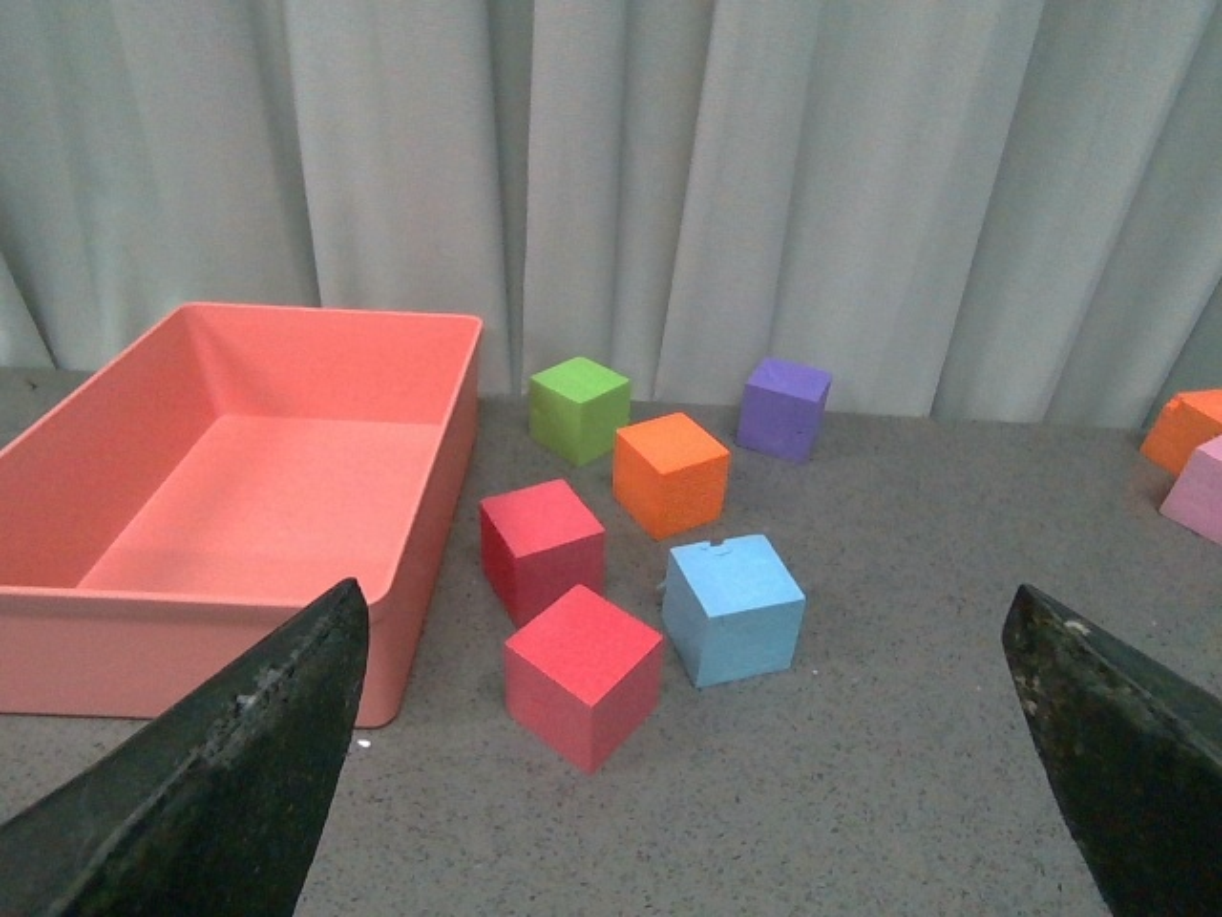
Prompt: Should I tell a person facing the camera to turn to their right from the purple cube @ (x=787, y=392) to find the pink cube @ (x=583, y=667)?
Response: Yes

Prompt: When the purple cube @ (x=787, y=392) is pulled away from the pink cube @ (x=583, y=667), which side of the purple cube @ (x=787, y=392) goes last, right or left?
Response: Left

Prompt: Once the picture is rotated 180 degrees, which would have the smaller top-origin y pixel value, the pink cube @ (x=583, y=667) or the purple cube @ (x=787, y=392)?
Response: The pink cube

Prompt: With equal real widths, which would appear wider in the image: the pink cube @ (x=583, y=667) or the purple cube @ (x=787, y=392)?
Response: The pink cube

